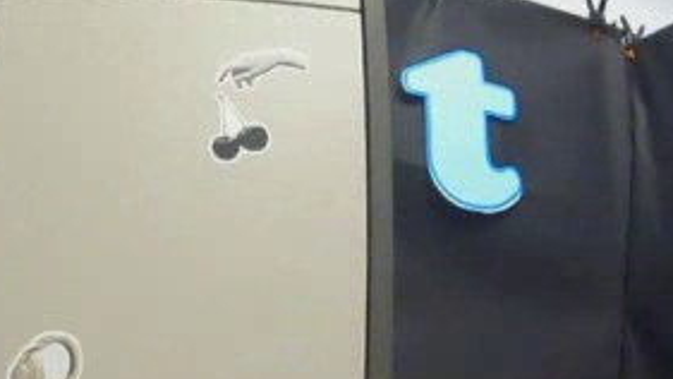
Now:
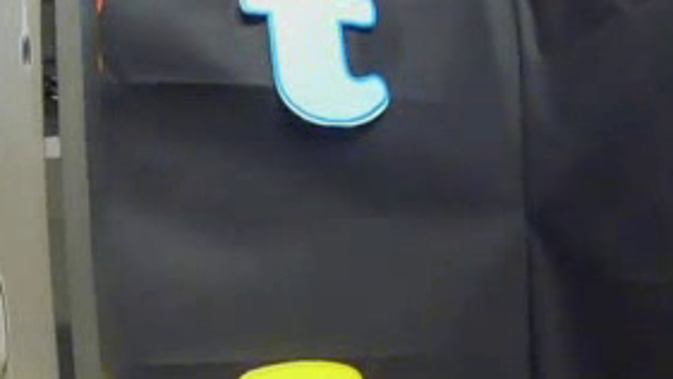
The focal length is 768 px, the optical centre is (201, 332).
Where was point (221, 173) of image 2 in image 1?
hidden
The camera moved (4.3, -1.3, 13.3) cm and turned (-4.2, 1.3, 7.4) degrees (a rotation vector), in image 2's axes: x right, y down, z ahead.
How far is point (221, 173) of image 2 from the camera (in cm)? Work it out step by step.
Same point in image 1: hidden, so can't triangulate
Depth by eye: about 98.7 cm
